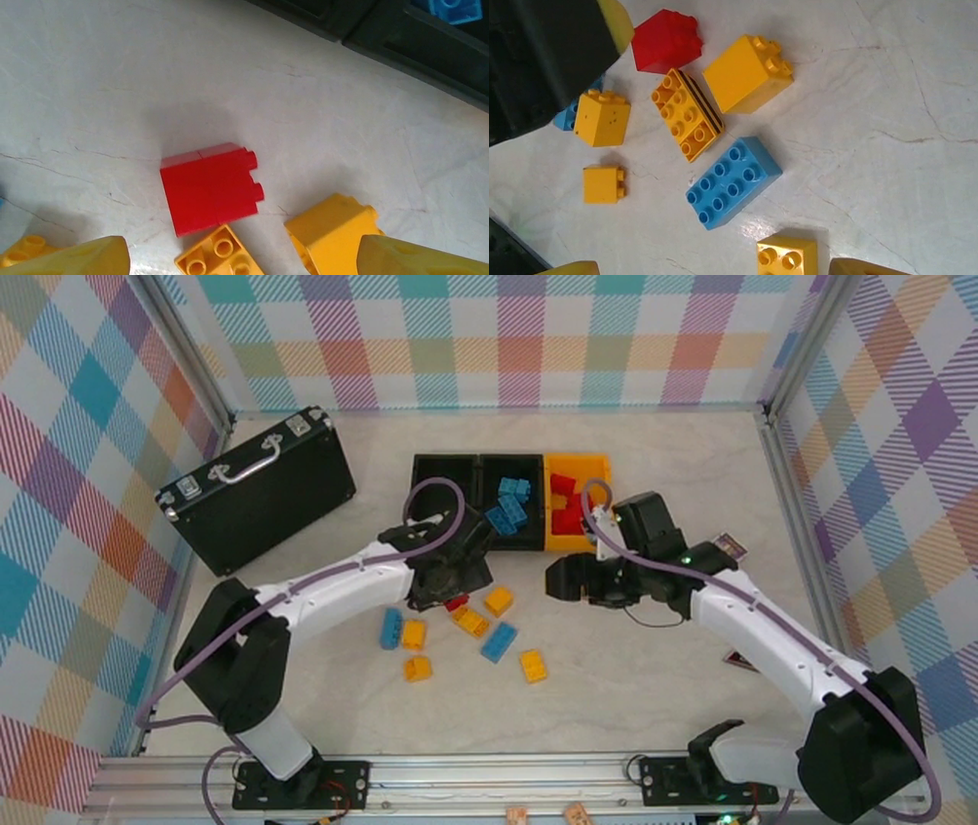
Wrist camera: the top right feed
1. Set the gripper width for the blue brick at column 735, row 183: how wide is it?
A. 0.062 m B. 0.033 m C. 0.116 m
B. 0.033 m
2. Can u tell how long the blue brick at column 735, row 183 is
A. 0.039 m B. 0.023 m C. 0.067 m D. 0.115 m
C. 0.067 m
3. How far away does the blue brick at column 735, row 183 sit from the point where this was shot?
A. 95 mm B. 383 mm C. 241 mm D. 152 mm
C. 241 mm
